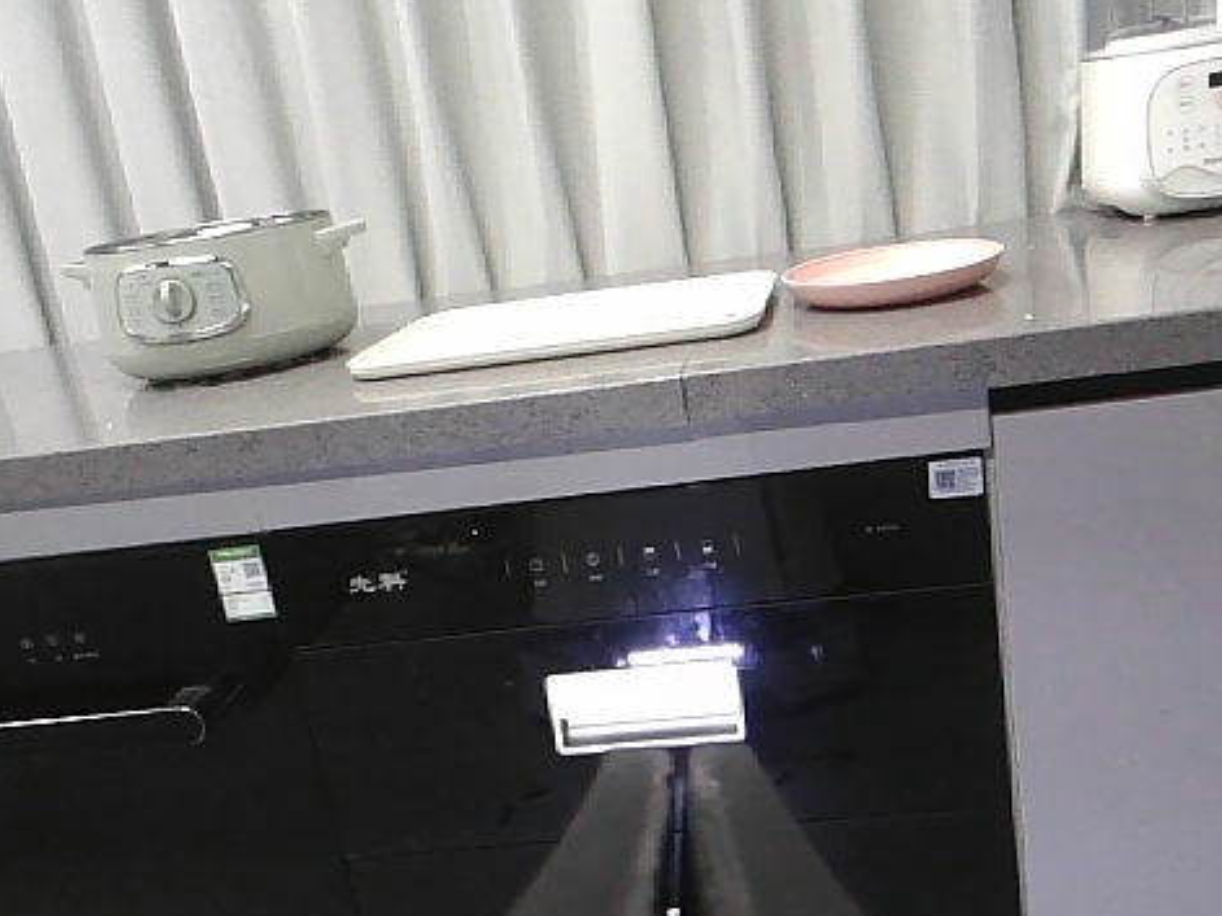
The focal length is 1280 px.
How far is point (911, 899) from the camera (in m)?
1.126
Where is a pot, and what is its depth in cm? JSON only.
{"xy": [229, 294], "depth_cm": 119.8}
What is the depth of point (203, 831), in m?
1.165
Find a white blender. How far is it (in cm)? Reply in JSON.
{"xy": [1192, 92], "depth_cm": 126.2}
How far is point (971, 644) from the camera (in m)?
1.039
